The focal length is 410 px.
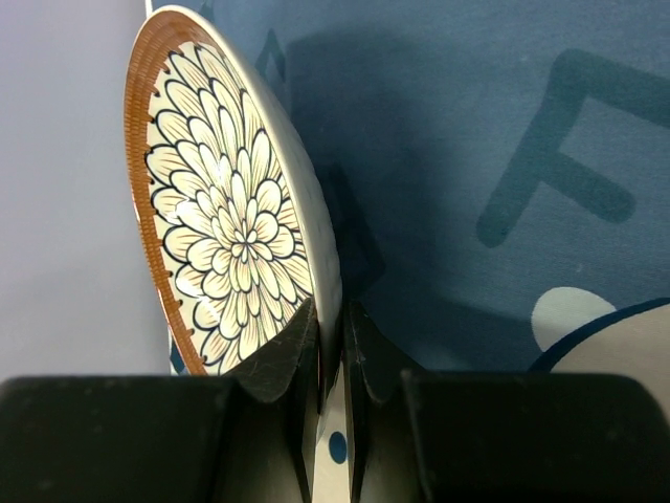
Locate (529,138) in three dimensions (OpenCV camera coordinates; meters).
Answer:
(0.054, -0.030, 0.112)

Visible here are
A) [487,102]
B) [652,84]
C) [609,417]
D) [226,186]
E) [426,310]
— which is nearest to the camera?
[609,417]

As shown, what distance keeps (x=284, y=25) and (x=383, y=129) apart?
9.9cm

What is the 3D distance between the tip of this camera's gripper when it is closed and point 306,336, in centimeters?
4.5

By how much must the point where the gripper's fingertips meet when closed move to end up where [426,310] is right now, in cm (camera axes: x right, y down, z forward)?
(3.5, 0.1, 0.1)

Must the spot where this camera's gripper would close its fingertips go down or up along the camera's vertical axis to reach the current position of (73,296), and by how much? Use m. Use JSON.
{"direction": "down", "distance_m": 0.036}

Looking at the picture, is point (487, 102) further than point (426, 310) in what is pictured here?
No

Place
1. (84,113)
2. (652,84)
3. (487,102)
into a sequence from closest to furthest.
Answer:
1. (652,84)
2. (487,102)
3. (84,113)

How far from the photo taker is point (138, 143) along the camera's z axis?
0.244 m

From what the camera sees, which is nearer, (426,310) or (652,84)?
(652,84)

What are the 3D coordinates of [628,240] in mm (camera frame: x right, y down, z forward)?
(69, -2, 95)

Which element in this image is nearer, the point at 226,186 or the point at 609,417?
the point at 609,417

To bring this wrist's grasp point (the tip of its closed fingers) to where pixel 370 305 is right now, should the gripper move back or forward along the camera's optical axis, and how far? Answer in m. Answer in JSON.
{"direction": "forward", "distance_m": 0.028}

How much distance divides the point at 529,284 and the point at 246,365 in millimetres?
81

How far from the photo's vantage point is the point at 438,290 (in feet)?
0.474

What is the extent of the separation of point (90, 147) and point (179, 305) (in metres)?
0.333

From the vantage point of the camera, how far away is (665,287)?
0.295 feet

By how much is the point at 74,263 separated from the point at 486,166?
1.719ft

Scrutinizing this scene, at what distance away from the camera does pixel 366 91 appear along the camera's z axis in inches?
6.50

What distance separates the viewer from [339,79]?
0.588 ft

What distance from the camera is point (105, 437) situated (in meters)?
0.031

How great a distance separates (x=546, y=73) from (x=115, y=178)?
522 millimetres

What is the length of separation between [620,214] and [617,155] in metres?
0.014

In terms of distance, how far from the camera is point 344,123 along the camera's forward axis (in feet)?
0.586

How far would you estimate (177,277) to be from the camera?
0.269m

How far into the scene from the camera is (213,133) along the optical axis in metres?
0.211

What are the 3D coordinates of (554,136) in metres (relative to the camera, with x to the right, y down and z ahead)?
(0.058, -0.029, 0.107)
